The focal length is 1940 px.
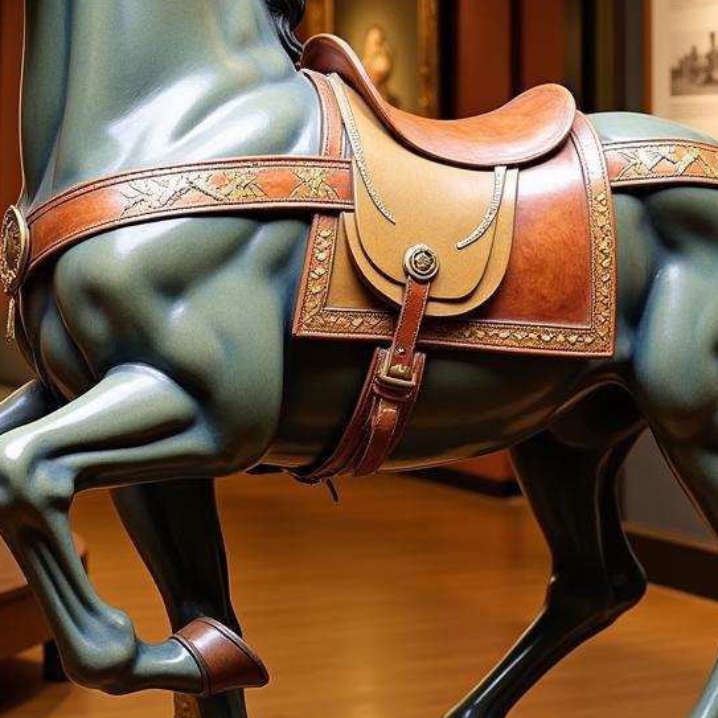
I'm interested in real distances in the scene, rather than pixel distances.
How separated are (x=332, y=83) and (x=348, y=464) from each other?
0.50 metres

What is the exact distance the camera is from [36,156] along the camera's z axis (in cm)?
248

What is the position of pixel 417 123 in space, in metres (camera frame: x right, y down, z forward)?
(0.08, -0.32, 2.60)

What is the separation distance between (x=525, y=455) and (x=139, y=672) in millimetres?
902

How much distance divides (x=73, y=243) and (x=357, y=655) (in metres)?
3.77

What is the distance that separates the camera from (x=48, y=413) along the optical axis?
8.40 feet

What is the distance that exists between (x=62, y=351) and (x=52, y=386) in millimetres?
122

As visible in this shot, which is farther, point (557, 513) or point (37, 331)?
point (557, 513)

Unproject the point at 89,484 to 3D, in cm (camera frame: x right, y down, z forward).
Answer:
(-32, 15, 229)

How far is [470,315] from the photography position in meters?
2.51

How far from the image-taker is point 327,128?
2.48m

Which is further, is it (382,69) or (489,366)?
(382,69)

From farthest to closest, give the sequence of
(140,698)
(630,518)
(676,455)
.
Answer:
(630,518), (140,698), (676,455)

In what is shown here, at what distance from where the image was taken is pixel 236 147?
2.41 m

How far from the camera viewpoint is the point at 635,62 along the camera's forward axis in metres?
6.99

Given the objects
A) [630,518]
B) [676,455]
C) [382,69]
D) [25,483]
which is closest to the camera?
[25,483]

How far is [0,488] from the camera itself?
227cm

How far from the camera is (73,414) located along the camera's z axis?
2.29m

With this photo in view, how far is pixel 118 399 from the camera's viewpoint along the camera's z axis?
2299 mm

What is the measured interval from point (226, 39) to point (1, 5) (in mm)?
9202

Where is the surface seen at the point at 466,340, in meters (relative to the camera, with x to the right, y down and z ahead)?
(0.14, -0.02, 2.51)

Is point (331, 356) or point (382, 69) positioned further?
point (382, 69)

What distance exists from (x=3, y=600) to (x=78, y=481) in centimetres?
317
